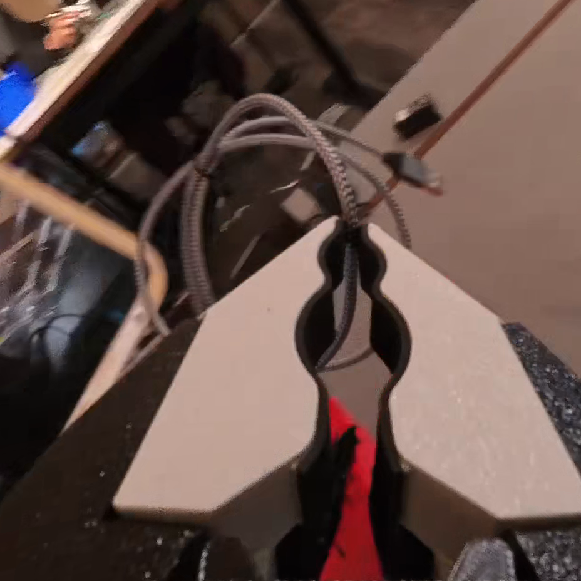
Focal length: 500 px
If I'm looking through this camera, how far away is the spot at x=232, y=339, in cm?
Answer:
~9.3cm
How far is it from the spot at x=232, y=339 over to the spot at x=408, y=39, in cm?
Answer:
~247.0cm
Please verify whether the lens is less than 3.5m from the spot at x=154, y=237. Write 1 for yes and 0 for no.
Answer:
1
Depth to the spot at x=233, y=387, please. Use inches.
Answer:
~3.3in
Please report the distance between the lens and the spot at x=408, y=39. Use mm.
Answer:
~2208mm
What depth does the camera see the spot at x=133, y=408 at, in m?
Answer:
~0.082m
